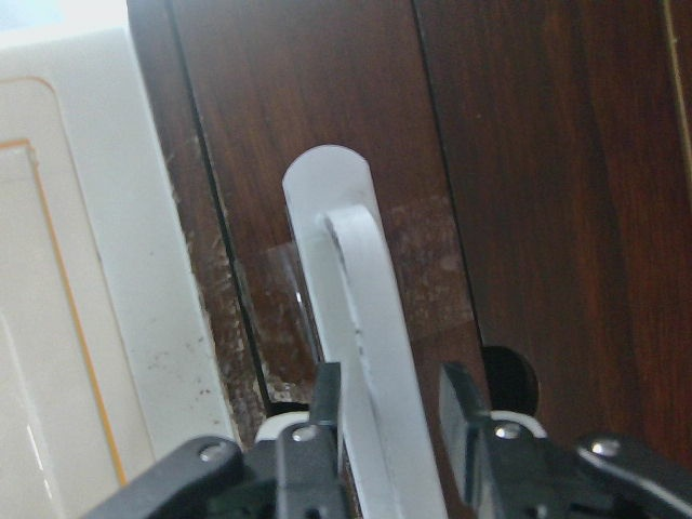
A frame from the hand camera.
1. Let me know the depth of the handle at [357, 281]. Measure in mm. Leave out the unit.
137
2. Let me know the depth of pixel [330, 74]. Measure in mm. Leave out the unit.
167
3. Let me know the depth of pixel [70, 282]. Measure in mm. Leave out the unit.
162
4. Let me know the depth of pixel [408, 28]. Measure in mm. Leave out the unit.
171
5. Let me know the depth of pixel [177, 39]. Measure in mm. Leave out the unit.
157
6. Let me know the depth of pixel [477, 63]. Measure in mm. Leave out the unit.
176
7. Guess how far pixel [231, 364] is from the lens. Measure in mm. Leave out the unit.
166
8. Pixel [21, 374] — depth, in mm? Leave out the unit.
161
